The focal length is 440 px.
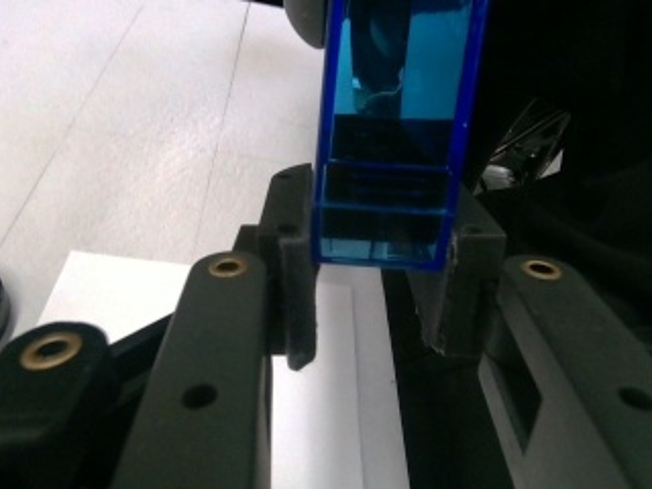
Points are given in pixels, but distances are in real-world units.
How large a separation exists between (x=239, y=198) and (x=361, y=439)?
0.515ft

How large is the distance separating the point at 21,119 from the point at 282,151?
165 millimetres

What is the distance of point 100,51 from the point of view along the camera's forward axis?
0.342m

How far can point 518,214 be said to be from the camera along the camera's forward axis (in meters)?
0.356

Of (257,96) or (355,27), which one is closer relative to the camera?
(355,27)

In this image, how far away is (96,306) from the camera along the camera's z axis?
210mm

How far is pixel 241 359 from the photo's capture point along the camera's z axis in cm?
5.9

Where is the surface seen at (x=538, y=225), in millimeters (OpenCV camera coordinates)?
(163, -15, 335)

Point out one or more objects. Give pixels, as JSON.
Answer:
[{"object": "clear blue stamp case", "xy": [396, 131]}]

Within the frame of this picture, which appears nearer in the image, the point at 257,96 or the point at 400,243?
the point at 400,243

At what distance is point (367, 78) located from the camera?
87 mm

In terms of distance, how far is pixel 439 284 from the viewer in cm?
9.5

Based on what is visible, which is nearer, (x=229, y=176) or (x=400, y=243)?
(x=400, y=243)

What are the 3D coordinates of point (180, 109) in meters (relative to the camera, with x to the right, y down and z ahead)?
(-0.105, -0.098, 0.319)

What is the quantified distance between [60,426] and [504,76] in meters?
0.391

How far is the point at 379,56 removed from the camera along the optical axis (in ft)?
0.281

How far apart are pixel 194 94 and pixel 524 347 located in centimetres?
32.2

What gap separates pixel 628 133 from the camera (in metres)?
0.311
